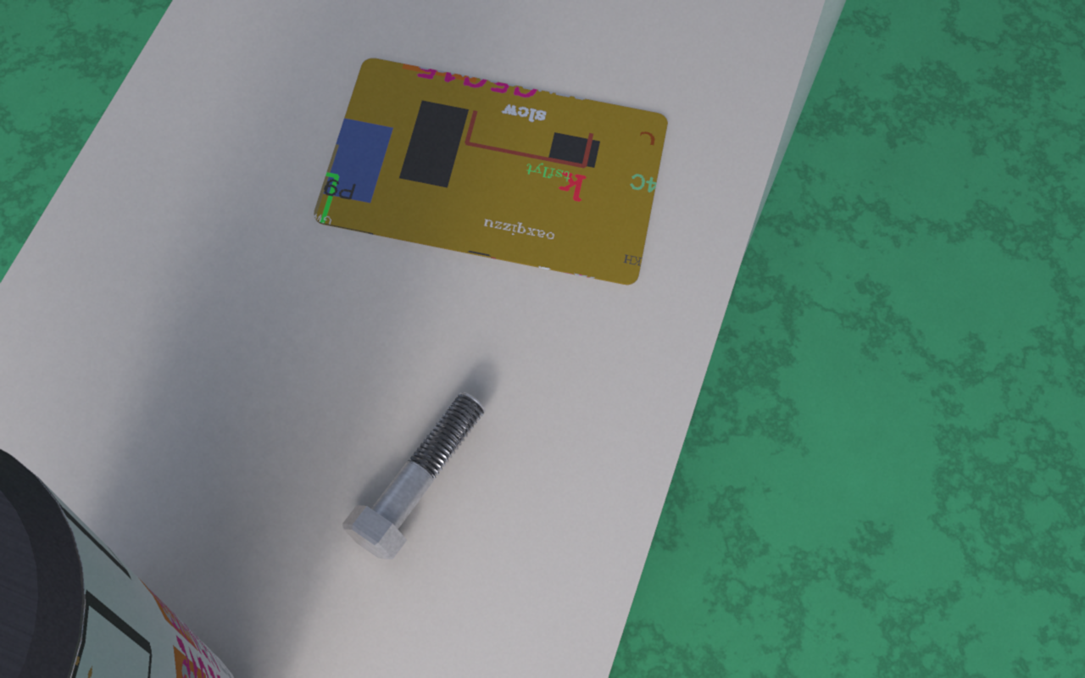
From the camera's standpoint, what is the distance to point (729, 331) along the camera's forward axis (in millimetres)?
989

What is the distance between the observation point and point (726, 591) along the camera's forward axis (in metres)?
0.90

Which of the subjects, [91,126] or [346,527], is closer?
[346,527]

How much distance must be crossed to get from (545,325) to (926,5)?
3.084 feet

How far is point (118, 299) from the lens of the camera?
0.31 meters

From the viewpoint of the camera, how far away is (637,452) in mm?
303

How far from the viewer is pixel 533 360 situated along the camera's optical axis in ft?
1.02

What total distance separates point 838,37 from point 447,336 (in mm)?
894

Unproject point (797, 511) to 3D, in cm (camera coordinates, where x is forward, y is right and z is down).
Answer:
(93.0, 18.9, 12.8)

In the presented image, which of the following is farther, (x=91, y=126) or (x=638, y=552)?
(x=91, y=126)

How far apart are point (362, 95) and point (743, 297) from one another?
69.4 centimetres

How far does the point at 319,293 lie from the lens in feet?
1.04

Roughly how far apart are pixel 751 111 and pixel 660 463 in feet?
0.35

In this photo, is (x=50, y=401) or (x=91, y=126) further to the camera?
(x=91, y=126)

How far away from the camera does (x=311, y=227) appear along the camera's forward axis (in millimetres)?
325

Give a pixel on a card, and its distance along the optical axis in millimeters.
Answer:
(495, 170), 333 millimeters

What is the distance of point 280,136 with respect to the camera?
1.102 feet

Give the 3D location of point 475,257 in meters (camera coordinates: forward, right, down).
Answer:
(0.323, -0.017, -0.021)
